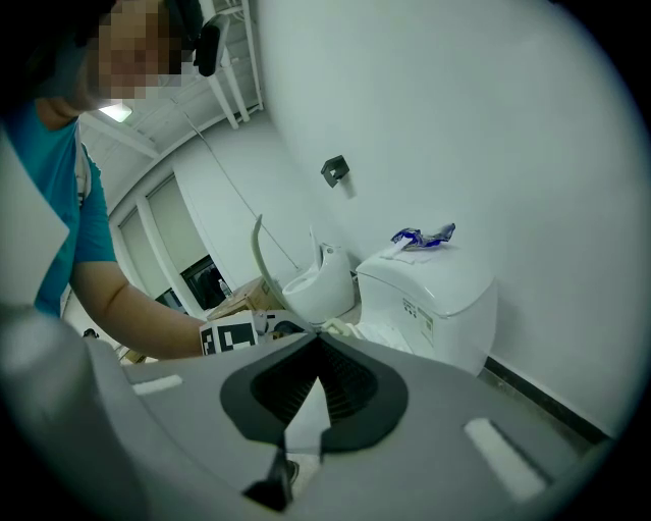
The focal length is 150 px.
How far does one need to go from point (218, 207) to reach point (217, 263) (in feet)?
2.394

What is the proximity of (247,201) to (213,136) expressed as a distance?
1.163m

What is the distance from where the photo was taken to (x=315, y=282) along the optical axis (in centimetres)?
121.4

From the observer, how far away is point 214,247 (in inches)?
68.51

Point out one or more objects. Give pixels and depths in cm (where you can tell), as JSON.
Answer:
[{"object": "toilet", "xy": [427, 291], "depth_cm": 23.3}, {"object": "handle", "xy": [258, 256]}]

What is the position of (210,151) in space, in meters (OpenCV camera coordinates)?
(-1.559, -1.476, 1.519)

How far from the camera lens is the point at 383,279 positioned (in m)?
0.382

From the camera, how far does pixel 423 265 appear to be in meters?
0.271

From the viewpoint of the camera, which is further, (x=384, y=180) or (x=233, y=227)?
(x=233, y=227)

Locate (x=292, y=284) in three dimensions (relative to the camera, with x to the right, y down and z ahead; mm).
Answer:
(-317, 239, 1470)

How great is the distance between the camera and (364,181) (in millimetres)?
738

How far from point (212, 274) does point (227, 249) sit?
0.536 meters

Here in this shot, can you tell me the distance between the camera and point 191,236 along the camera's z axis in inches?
68.65

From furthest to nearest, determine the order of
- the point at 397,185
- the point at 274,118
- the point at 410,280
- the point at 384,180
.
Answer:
the point at 274,118
the point at 384,180
the point at 397,185
the point at 410,280

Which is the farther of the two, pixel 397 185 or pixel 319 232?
pixel 319 232

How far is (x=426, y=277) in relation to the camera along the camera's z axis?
0.248 m

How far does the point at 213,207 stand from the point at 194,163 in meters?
0.754

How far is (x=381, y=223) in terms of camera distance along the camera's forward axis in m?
0.796
